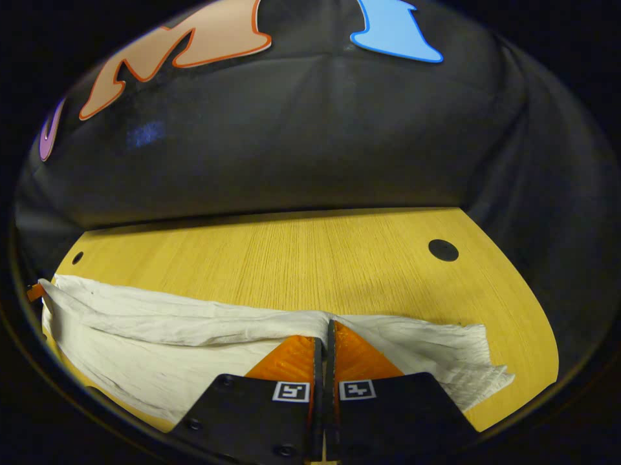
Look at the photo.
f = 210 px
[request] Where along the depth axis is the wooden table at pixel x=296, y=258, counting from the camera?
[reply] I'd say 26.4 cm.
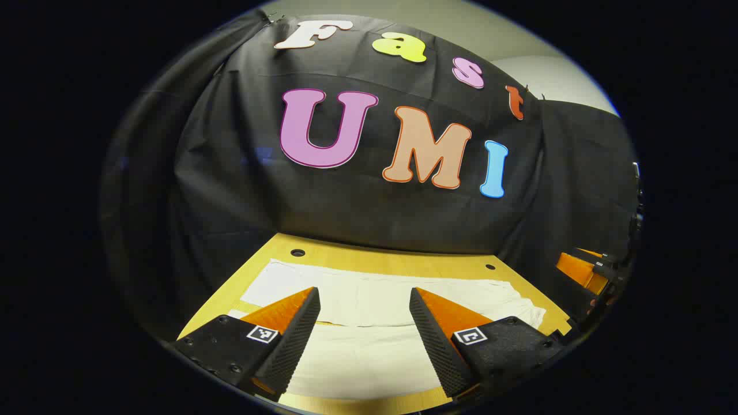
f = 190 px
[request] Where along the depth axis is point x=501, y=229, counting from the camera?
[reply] I'd say 56.4 cm.
